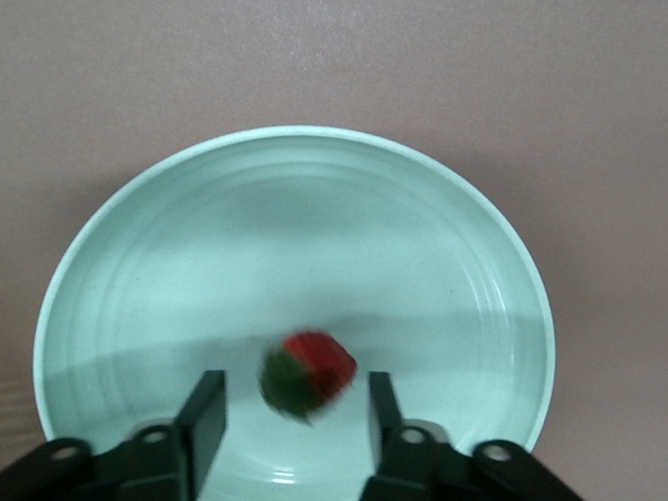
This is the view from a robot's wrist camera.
[request] With a tolerance of 1 inch, is the gripper pointed at the pale mint plate @ (264, 233)? (Y/N)
[reply] N.
[request] How far ahead of the fingertips is the pale mint plate @ (264, 233), measured along the gripper's pointing direction?
[reply] About 1 inch.
[request] In this picture, how far from the camera is the strawberry @ (309, 370)?
[reply] About 7 inches.
